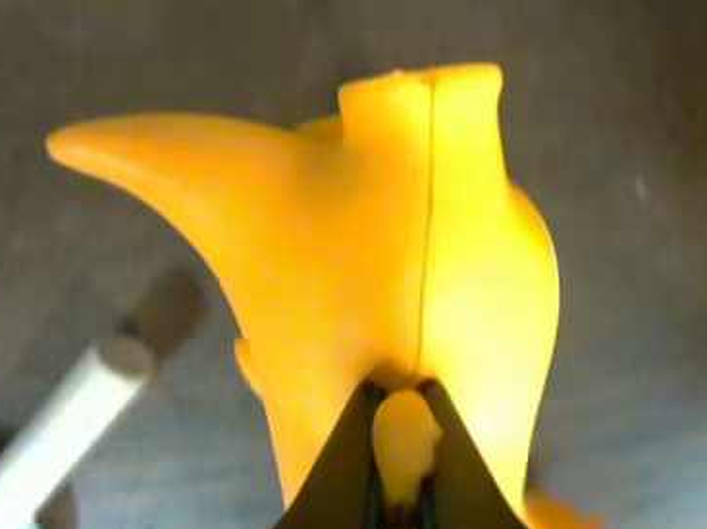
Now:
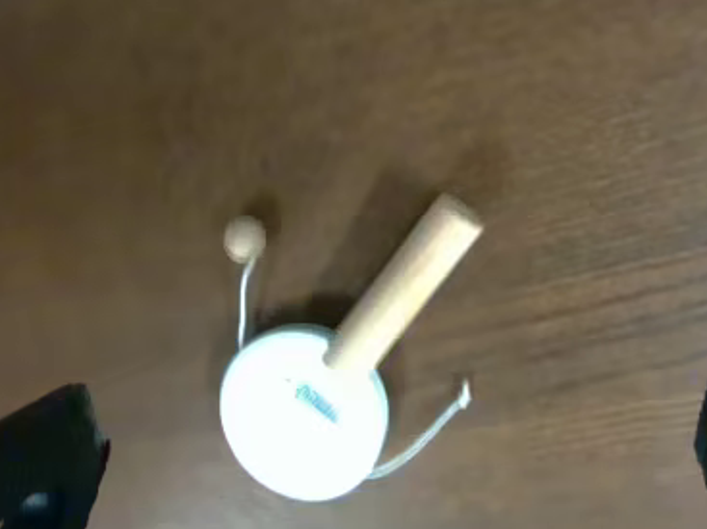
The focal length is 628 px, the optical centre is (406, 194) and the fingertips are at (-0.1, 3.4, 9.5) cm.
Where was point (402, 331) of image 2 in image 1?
[61, 483]
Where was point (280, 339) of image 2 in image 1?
out of view
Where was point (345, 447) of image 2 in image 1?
out of view
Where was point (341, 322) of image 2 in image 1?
out of view
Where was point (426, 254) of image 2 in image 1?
[73, 409]
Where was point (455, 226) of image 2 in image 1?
[103, 381]
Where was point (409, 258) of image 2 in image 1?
[54, 411]
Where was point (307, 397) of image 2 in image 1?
out of view
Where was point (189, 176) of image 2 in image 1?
out of view
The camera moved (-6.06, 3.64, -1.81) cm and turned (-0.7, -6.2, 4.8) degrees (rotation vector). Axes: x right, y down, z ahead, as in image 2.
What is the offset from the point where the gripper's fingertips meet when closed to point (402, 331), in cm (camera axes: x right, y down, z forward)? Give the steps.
Match in image 1: (61, 483)
Lens distortion: small
Corrected for the turn = (61, 483) rotated by (0.7, 6.2, -4.8) degrees = (169, 484)
Shift in x = 169 - 402 = -233 px
Pixels from centre = 169 - 406 = -237 px
Depth = (focal length * move right - pixels from centre * move ahead) / shift = (628 * (-6.06) - (-237) * (-1.81)) / (-233) = (-3805.68 - 428.97) / (-233) = -4234.65 / (-233) = 18.2 cm
Right of the camera = (x - centre x) * depth / focal length = (402 - 406) * 18.2 / 628 = -0.1 cm
Down from the camera = (y - centre y) * depth / focal length = (331 - 194) * 18.2 / 628 = 4.0 cm
From the fingertips = (right, down, depth) - fingertips = (-0.1, 4.0, 18.2) - (-0.1, 3.4, 9.5) = (0.0, 0.6, 8.7) cm
Between the fingers? no
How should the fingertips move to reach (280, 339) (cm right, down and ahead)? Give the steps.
Match in image 1: out of view, so can't triangulate
Estimated depth: about 18.2 cm
Right of the camera = (x - centre x) * depth / focal length = (280 - 406) * 18.2 / 628 = -3.7 cm
Down from the camera = (y - centre y) * depth / focal length = (339 - 194) * 18.2 / 628 = 4.2 cm
From the fingertips = (right, down, depth) - fingertips = (-3.7, 4.2, 18.2) - (-0.1, 3.4, 9.5) = (-3.6, 0.8, 8.7) cm
Between the fingers? no
